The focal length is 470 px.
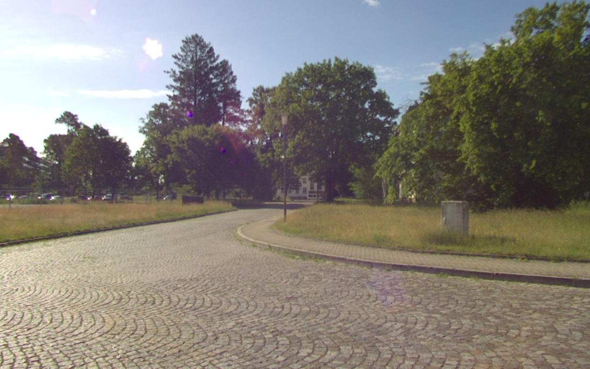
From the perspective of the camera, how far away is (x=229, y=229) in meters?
24.7

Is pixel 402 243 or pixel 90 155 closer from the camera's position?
pixel 402 243

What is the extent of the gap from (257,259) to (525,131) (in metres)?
23.1

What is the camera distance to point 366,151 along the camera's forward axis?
53783 millimetres

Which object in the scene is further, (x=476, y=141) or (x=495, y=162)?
(x=495, y=162)

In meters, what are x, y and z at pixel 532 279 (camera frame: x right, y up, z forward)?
(4.32, -1.68, 8.96)

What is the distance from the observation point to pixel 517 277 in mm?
9138

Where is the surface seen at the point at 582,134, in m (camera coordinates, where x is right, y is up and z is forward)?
(13.74, 2.33, 23.79)

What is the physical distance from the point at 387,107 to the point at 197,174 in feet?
84.5

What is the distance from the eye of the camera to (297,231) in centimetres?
1769

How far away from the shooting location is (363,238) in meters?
14.2

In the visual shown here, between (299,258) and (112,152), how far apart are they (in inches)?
2304

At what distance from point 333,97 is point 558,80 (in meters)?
34.5

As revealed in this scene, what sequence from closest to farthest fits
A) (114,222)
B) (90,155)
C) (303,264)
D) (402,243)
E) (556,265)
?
(556,265) < (303,264) < (402,243) < (114,222) < (90,155)

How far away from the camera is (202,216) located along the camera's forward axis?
3899 cm

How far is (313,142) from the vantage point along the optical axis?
59.4 metres

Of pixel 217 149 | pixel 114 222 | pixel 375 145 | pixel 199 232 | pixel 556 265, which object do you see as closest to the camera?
pixel 556 265

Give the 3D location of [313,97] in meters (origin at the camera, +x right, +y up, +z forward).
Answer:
(2.09, 10.03, 56.24)

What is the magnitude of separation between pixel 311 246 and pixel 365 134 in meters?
42.8

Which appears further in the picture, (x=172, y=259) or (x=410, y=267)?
(x=172, y=259)

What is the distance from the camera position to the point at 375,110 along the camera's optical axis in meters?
58.2

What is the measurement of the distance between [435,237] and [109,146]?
202ft

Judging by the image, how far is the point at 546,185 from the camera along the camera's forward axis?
29.4 metres
